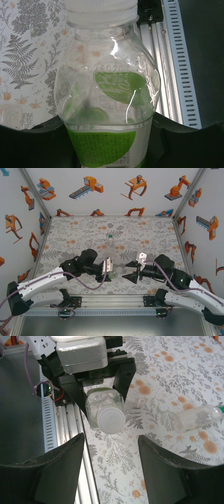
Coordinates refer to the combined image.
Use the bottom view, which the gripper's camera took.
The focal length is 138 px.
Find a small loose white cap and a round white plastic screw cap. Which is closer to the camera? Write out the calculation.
Small loose white cap: pixel (163, 407), depth: about 48.8 cm
Round white plastic screw cap: pixel (110, 419), depth: about 15.3 cm
Compare the depths: 15.3 < 48.8
Answer: round white plastic screw cap
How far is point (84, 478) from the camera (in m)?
0.392
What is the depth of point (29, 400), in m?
0.516
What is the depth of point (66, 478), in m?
0.093
